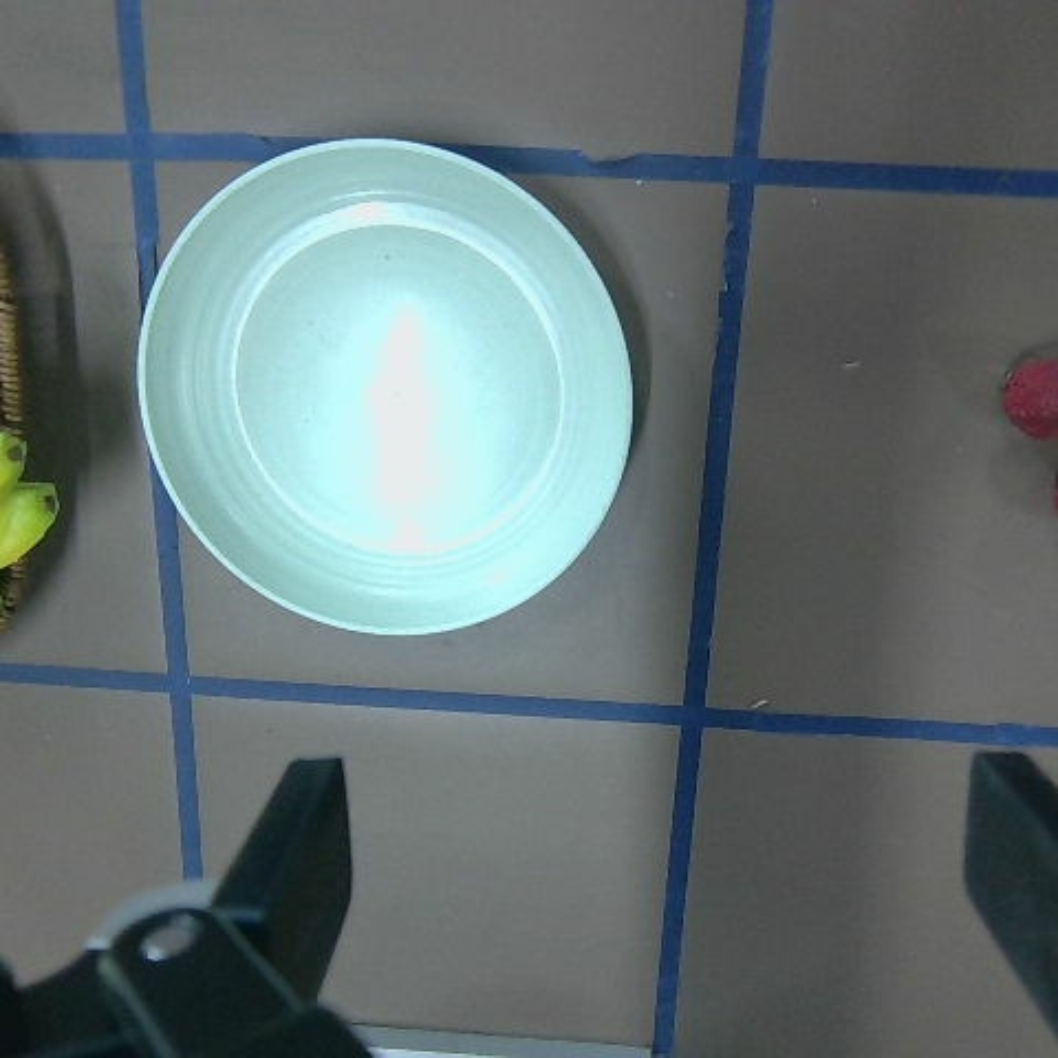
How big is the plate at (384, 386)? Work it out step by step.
Physical size ≈ 19.8 cm
Edge pixels: (139, 386), (631, 386)
Size in pixels = 631 - 139 = 492 px
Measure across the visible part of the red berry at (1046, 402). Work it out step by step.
Physical size ≈ 3.0 cm
Edge pixels: (1046, 360), (1046, 437)
Size in pixels = 437 - 360 = 77 px
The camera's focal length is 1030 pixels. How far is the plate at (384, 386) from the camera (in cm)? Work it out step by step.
Depth = focal length * physical size / size in pixels = 1030 * 19.8 / 492 = 41.5 cm
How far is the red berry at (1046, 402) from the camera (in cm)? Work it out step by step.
Depth = focal length * physical size / size in pixels = 1030 * 3.0 / 77 = 40.1 cm
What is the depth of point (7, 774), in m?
0.503
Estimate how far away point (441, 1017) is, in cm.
53.5
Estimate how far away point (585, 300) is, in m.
0.402
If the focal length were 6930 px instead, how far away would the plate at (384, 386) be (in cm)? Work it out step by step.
Depth = focal length * physical size / size in pixels = 6930 * 19.8 / 492 = 278.9 cm
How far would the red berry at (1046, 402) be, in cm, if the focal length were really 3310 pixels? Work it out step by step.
Depth = focal length * physical size / size in pixels = 3310 * 3.0 / 77 = 129.0 cm
